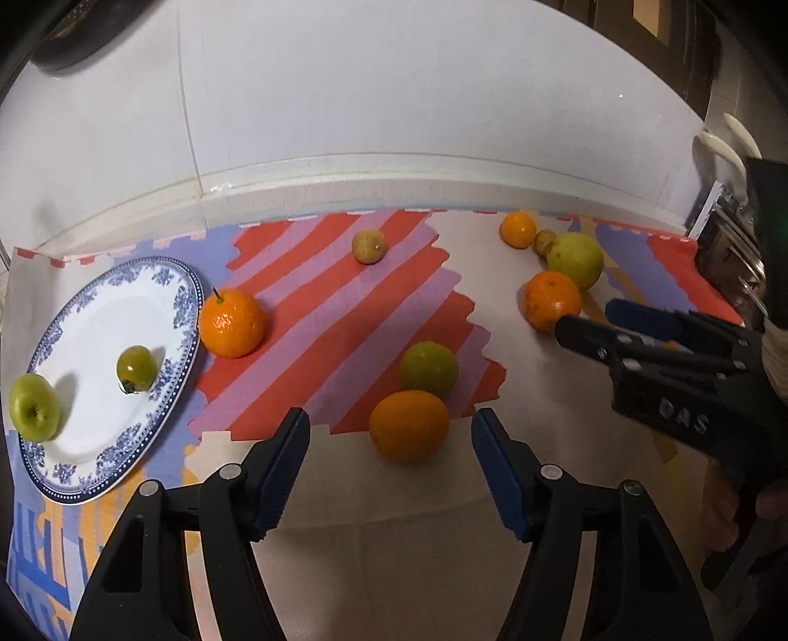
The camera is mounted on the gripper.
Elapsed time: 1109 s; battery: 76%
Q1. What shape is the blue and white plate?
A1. The plate looks oval.

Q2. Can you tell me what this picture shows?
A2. Black gripper jaws reach over a colourful cloth scattered with oranges and green and brownish fruits, with a patterned plate on the left and another gripper on the right.

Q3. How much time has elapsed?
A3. 1109 s

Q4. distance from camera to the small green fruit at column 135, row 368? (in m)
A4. approximately 0.128 m

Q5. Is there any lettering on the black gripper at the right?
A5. Yes, there is.

